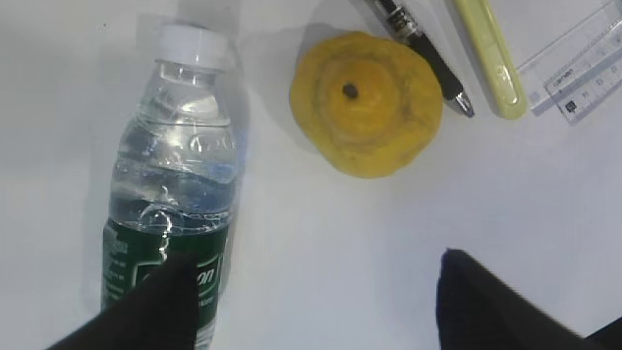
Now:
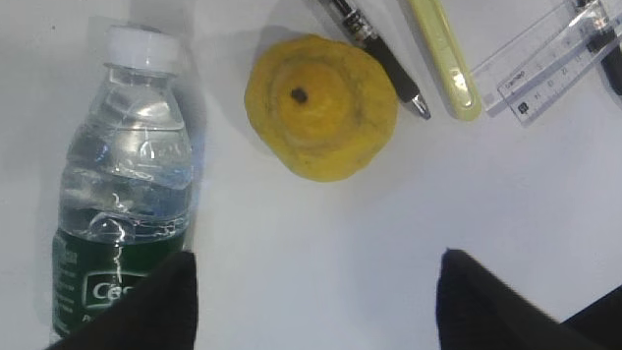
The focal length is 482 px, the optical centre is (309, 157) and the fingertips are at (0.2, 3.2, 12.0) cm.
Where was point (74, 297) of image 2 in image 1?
[123, 286]
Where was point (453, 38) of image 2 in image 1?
[499, 36]
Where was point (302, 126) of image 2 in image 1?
[351, 122]
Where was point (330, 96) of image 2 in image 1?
[380, 92]
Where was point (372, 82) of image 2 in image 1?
[419, 79]
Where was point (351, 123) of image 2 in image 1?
[398, 119]
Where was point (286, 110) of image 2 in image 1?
[336, 106]
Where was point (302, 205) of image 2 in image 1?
[343, 202]
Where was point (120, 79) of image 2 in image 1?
[170, 74]
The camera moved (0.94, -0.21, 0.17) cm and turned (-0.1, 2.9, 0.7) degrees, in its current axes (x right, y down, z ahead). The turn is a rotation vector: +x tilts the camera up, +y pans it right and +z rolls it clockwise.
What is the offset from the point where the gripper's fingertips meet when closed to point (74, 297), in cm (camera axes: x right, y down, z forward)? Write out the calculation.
Same point in image 1: (123, 286)
Lens distortion: small
With the camera's turn undone = (123, 286) rotated by (0.1, -2.9, -0.7) degrees = (96, 290)
Disparity in x = 96 − 74 = 22 px
Pixels from centre = 96 − 309 = -213 px
Depth = (focal length × move right − pixels from centre × move ahead) ÷ disparity = (482 × 0.94 − (-213) × 0.17) ÷ 22 = (453.08 − (-36.21)) ÷ 22 = 489.29 ÷ 22 = 22.2 cm
Right of the camera = (x − centre x) × depth ÷ focal length = (74 − 309) × 22.2 ÷ 482 = -10.8 cm
Down from the camera = (y − centre y) × depth ÷ focal length = (297 − 157) × 22.2 ÷ 482 = 6.4 cm
From the fingertips = (right, down, depth) − fingertips = (-10.8, 6.4, 22.2) − (0.2, 3.2, 12.0) = (-11.0, 3.2, 10.2) cm
If I closed now, would that point be between the fingertips? no
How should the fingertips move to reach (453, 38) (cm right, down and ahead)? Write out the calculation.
Same point in image 1: (499, 36)
Lens distortion: small
With the camera's turn undone = (499, 36) rotated by (0.1, -2.9, -0.7) degrees = (470, 35)
Disparity in x = 470 − 453 = 17 px
Pixels from centre = 470 − 309 = 161 px
Depth = (focal length × move right − pixels from centre × move ahead) ÷ disparity = (482 × 0.94 − 161 × 0.17) ÷ 17 = (453.08 − 27.37) ÷ 17 = 425.71 ÷ 17 = 25.0 cm
Right of the camera = (x − centre x) × depth ÷ focal length = (453 − 309) × 25.0 ÷ 482 = 7.5 cm
Down from the camera = (y − centre y) × depth ÷ focal length = (38 − 157) × 25.0 ÷ 482 = -6.2 cm
From the fingertips = (right, down, depth) − fingertips = (7.5, -6.2, 25.0) − (0.2, 3.2, 12.0) = (7.3, -9.4, 13.0) cm
If I closed now, would that point be between the fingertips? no
